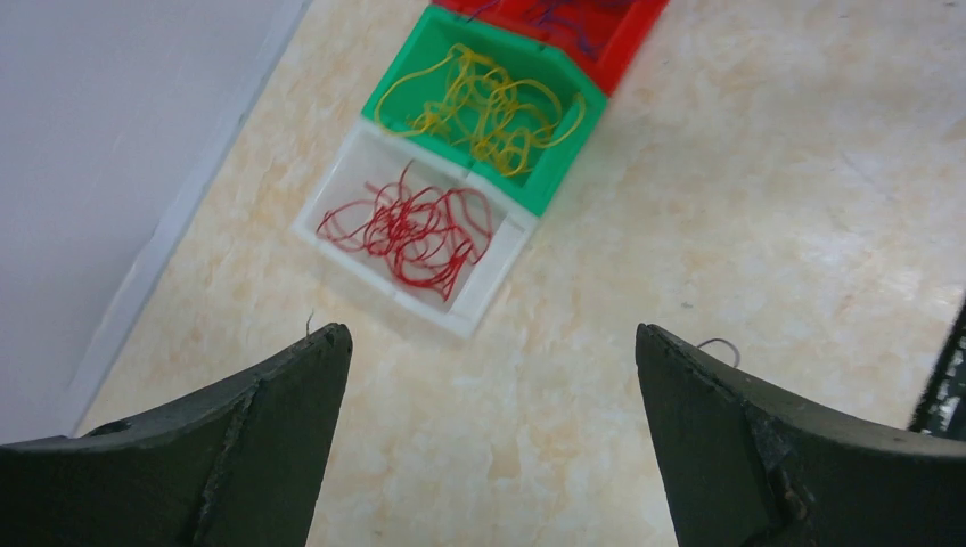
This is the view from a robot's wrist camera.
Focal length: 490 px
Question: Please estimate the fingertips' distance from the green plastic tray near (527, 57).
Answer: about 33.2 centimeters

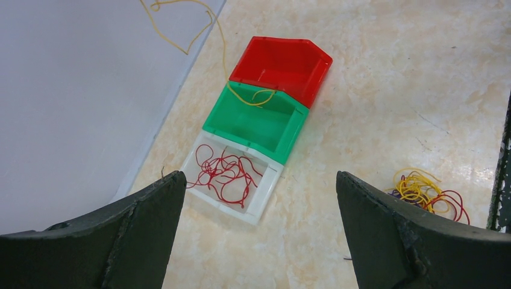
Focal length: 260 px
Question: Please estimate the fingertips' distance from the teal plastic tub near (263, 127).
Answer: about 42.0 centimeters

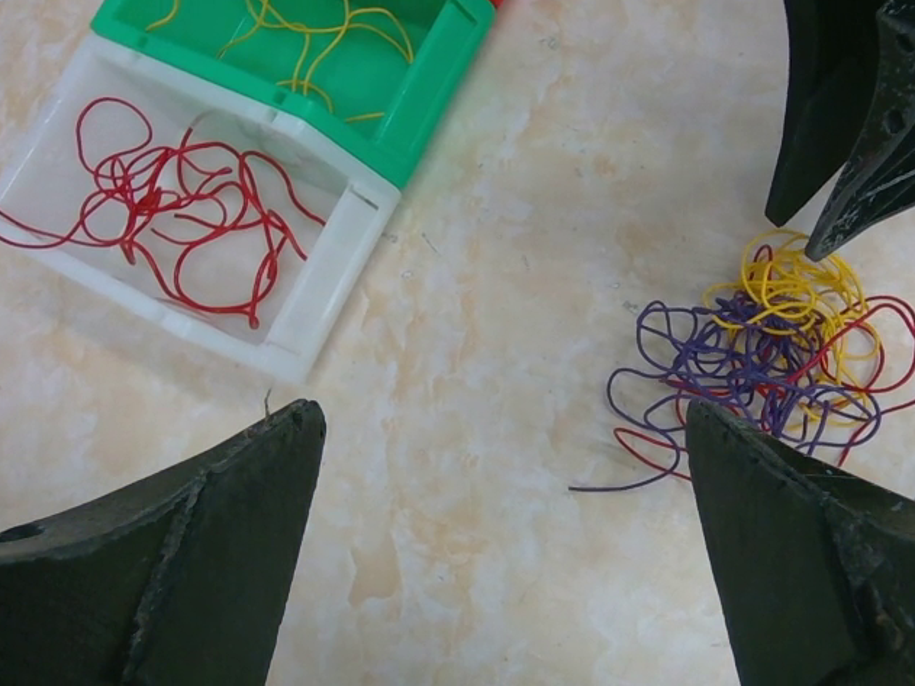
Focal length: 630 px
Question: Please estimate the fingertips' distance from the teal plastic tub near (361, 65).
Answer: about 32.2 centimeters

